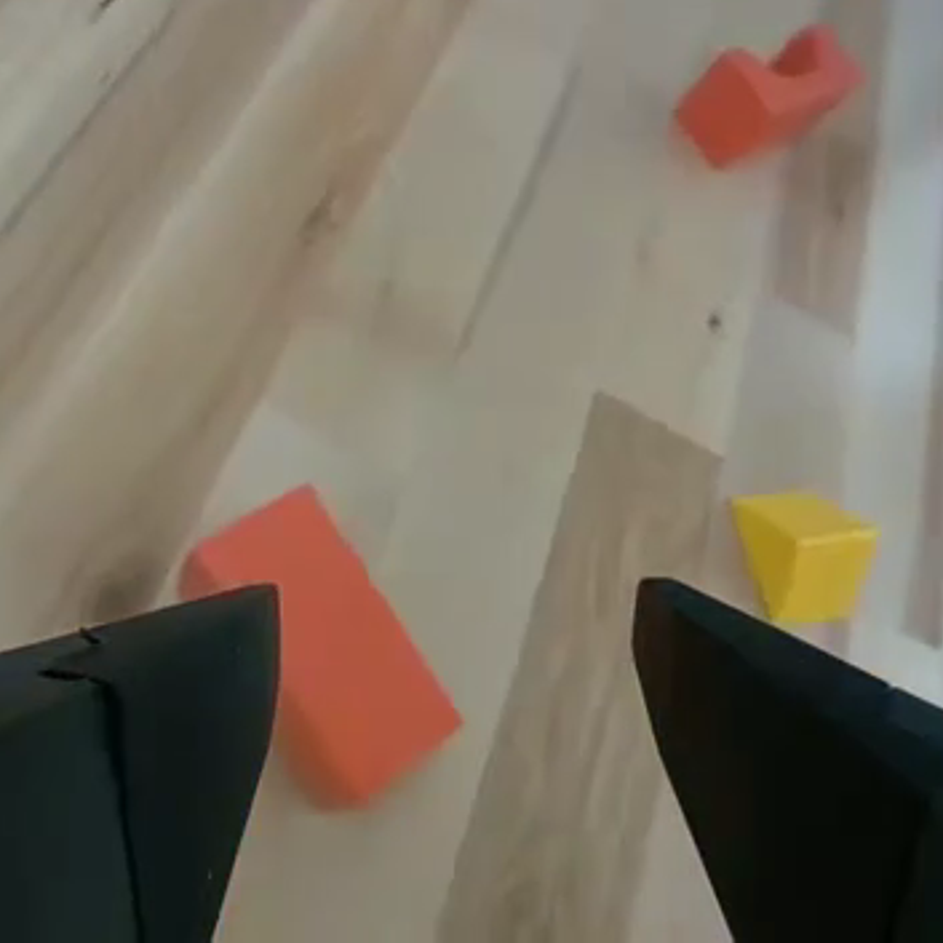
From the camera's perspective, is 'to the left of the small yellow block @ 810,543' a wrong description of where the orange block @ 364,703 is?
No
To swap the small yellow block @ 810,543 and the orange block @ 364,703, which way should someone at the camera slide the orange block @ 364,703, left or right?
Right
